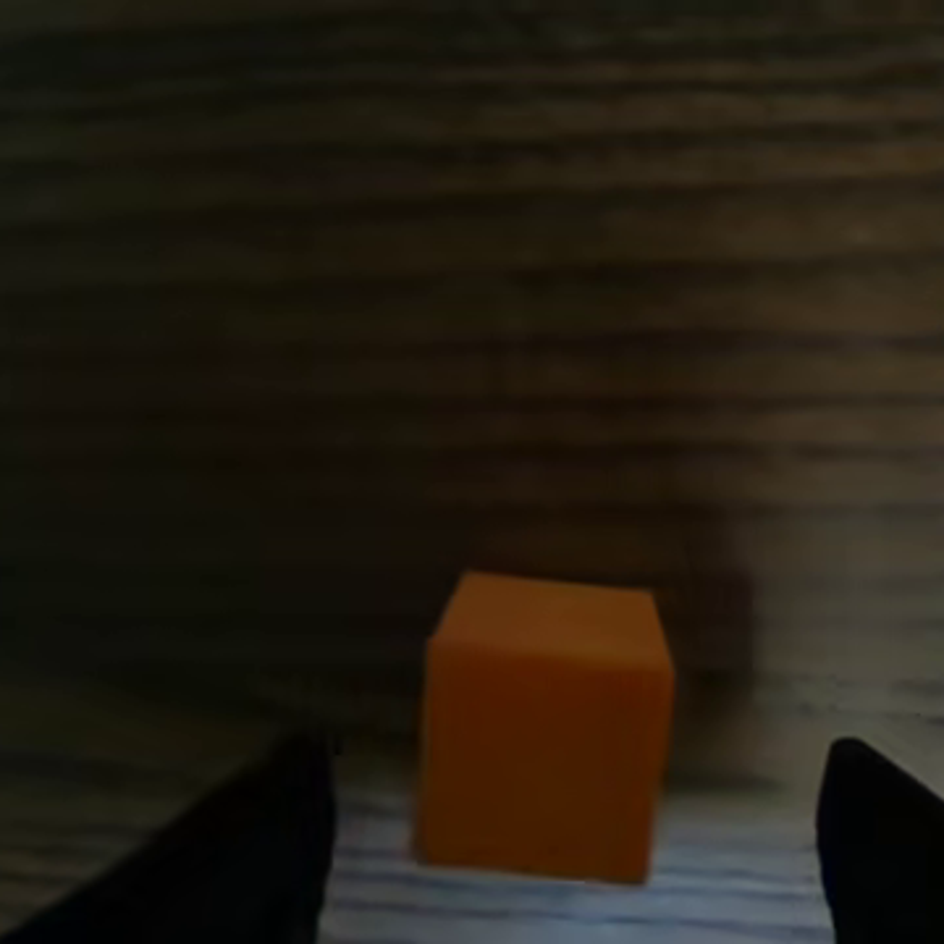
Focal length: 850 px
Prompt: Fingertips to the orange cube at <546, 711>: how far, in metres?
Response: 0.014m

